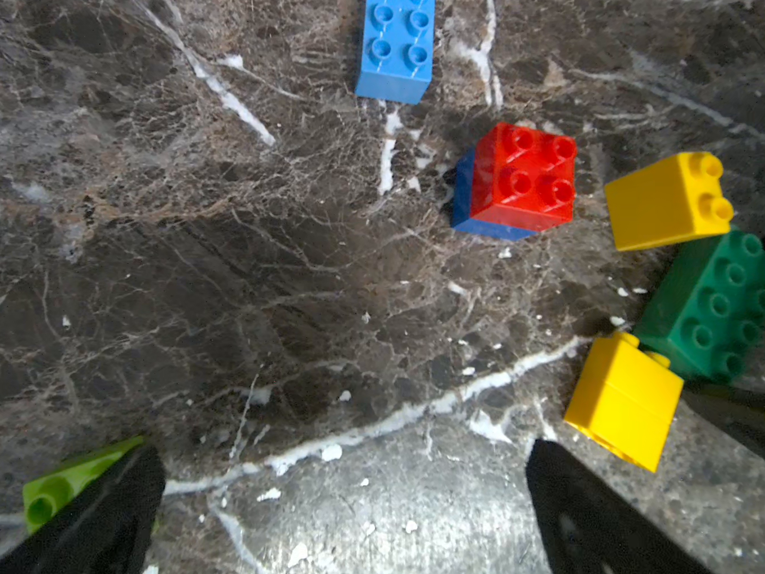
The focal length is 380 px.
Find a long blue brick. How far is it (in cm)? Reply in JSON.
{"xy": [395, 20], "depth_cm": 16.9}
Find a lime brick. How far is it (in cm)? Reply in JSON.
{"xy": [64, 486], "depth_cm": 12.3}
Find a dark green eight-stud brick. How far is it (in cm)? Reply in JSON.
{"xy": [713, 308], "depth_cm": 16.4}
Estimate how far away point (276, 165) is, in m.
0.172
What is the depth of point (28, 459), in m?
0.140
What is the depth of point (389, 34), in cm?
16.8
